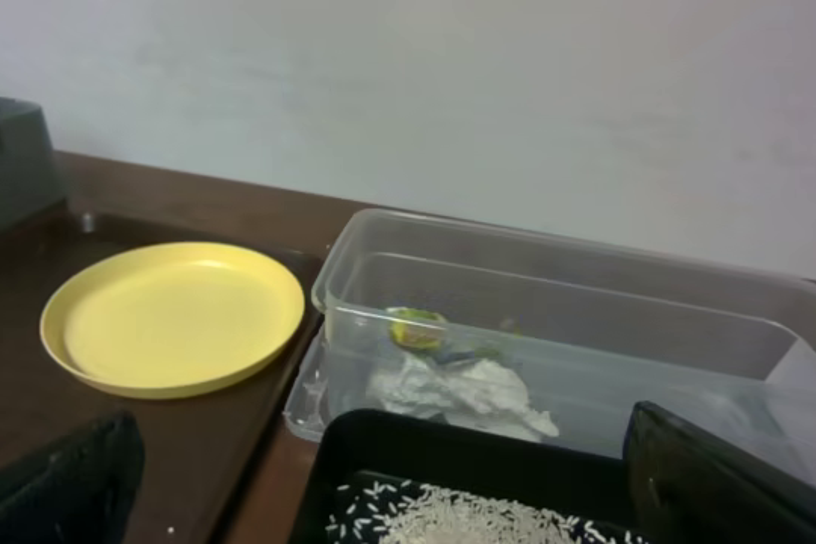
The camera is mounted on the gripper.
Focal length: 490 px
Measured against the claw, the yellow plate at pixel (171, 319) lies left.
The along-axis distance from the fingertips to the yellow plate works out to 10.1 inches.
